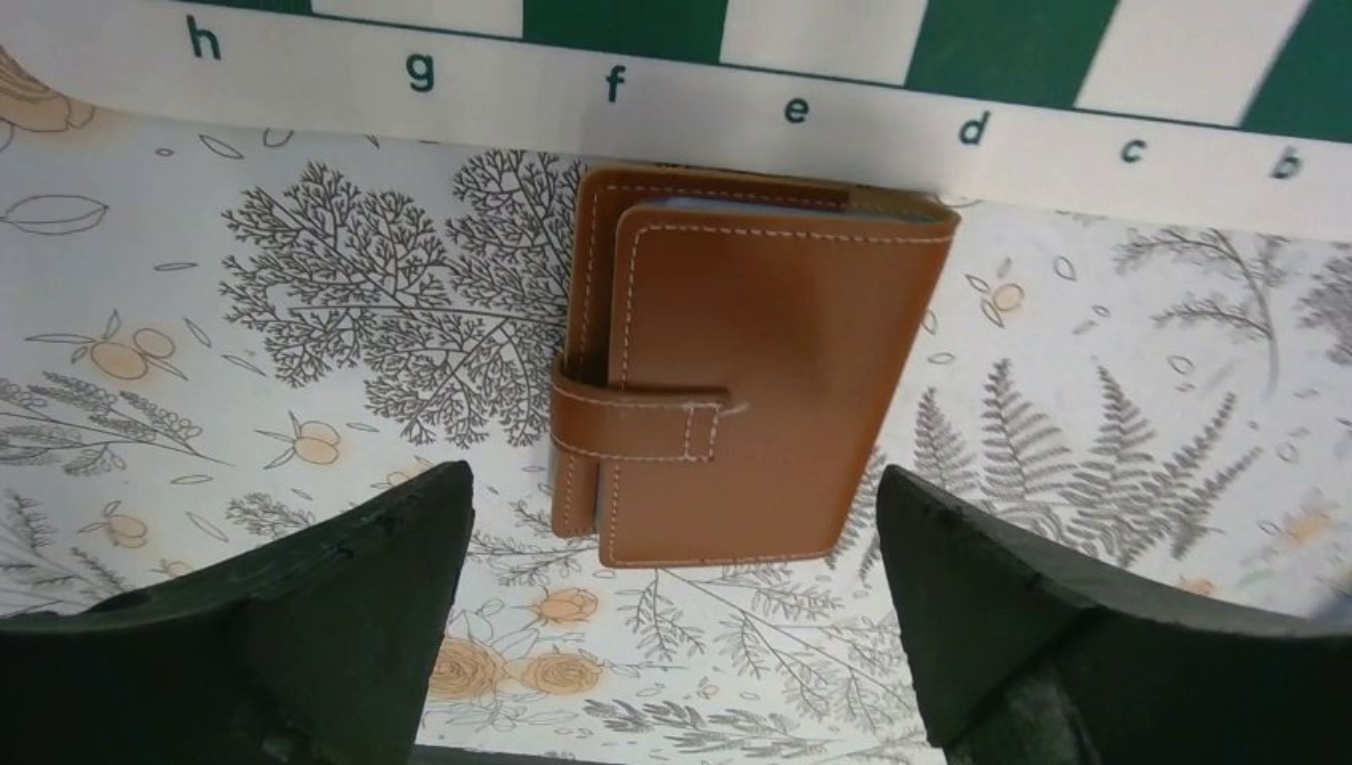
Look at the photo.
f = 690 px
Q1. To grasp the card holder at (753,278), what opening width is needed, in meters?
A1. It measures about 0.078 meters.

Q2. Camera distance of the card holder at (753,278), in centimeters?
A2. Somewhere near 13.9 centimeters.

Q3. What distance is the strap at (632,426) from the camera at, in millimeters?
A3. 156 millimeters from the camera.

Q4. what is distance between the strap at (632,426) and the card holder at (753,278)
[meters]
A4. I'd say 0.043 meters.

